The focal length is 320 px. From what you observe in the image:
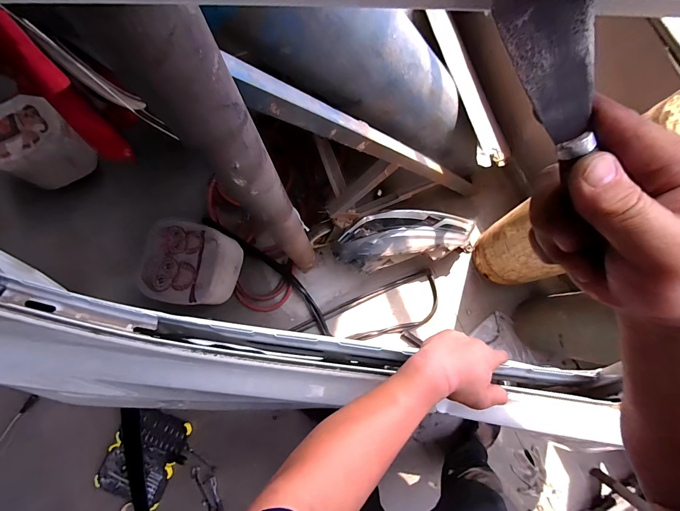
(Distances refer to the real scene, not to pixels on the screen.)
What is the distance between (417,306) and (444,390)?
953mm

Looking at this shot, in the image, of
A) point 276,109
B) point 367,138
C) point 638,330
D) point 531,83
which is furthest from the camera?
point 367,138

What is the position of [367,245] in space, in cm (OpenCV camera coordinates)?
(10.1, -3.8, 118.1)

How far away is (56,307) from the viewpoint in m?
0.45

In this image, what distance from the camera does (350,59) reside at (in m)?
0.56

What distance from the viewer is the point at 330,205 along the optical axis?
42.44 inches

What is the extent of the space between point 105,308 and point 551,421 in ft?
2.26

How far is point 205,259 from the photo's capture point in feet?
3.60

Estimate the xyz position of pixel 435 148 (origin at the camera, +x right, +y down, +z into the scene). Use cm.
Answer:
(28.9, -32.2, 95.2)

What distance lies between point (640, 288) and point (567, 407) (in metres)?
0.43

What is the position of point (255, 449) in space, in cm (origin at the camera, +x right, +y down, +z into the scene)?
(-32.1, 73.4, 120.2)

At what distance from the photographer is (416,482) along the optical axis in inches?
46.16

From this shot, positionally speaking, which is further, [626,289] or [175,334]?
[175,334]

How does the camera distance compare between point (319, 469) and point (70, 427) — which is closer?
point (319, 469)

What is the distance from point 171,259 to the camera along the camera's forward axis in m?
1.10

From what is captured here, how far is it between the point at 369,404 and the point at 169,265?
97.7 centimetres

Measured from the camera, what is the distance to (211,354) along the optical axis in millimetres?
458

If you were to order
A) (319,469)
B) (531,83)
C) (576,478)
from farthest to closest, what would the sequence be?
1. (576,478)
2. (319,469)
3. (531,83)

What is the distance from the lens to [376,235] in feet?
3.85

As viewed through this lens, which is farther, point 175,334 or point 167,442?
point 167,442

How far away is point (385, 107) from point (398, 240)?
52.0cm

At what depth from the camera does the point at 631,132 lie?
15.4 centimetres

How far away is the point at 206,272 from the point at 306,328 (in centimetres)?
44.2
